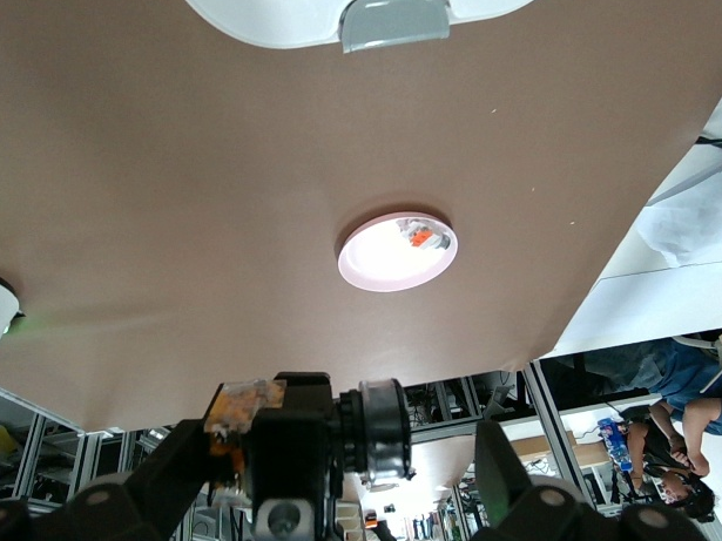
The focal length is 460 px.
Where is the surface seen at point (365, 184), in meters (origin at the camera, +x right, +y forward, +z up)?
(0.006, 0.571, 0.107)

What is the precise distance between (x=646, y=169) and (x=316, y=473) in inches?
26.22

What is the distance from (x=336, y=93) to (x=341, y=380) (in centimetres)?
75.9

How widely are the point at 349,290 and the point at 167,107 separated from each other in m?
0.407

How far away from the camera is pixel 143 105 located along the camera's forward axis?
0.443m

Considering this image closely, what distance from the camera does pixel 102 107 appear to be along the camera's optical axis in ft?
1.439

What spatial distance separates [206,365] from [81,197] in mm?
476

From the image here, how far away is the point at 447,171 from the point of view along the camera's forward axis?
1.885 feet

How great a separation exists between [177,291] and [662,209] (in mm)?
768

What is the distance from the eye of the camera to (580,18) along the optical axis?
43.2 centimetres

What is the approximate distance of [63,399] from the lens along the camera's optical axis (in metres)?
0.950

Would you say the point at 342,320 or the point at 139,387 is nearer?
the point at 342,320

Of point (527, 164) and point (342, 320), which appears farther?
point (342, 320)

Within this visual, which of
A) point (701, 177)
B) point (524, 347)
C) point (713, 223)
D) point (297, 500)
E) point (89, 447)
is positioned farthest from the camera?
point (89, 447)

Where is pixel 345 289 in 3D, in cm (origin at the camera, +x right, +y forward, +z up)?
(-2.5, 75.9, -3.1)

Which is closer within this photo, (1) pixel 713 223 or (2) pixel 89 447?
(1) pixel 713 223

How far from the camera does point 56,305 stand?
0.683m

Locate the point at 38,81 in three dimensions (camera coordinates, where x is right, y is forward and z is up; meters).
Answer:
(-0.289, 0.411, 0.169)

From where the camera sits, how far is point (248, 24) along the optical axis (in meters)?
0.251

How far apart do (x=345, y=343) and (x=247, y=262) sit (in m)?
0.331

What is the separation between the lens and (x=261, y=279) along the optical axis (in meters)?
0.703

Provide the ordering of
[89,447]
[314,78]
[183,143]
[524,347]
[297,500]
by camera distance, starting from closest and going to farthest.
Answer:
[297,500] < [314,78] < [183,143] < [524,347] < [89,447]

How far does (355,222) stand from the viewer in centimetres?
62.7
